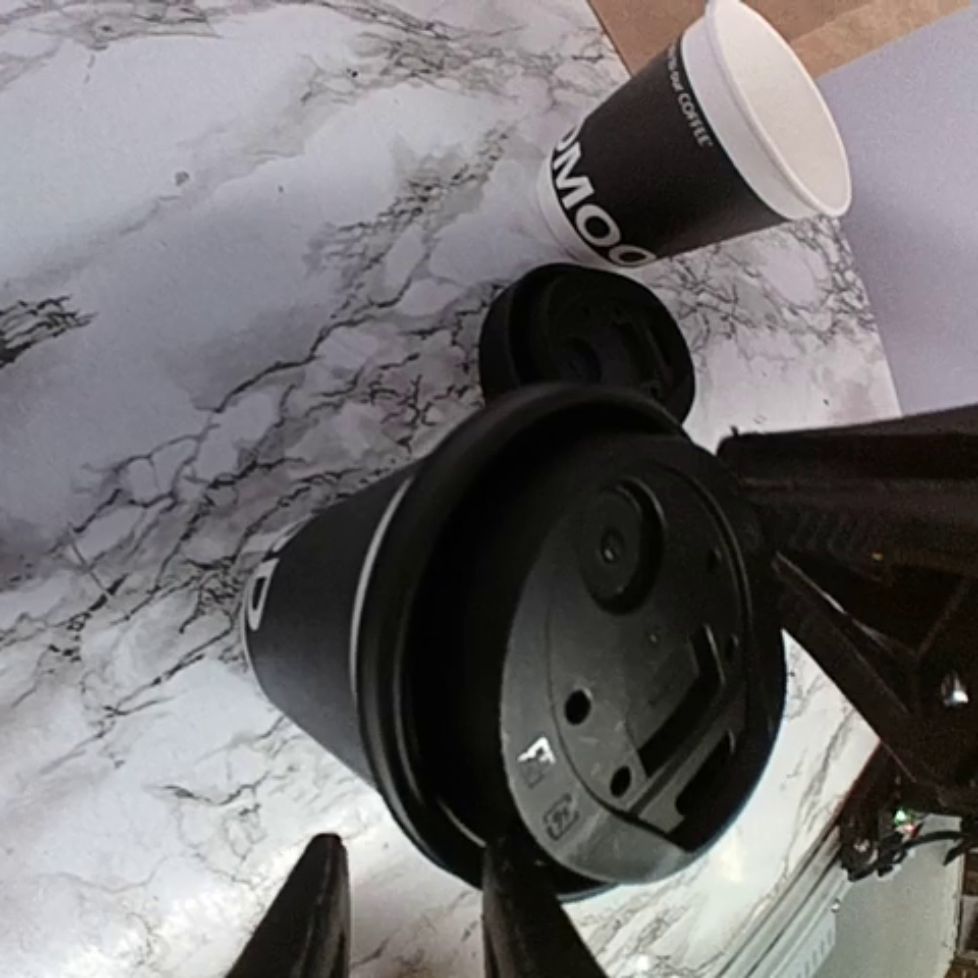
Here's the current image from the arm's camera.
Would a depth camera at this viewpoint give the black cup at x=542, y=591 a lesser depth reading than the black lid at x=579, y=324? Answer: yes
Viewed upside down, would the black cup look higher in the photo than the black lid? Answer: yes
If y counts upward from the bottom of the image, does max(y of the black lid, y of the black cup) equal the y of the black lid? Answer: yes
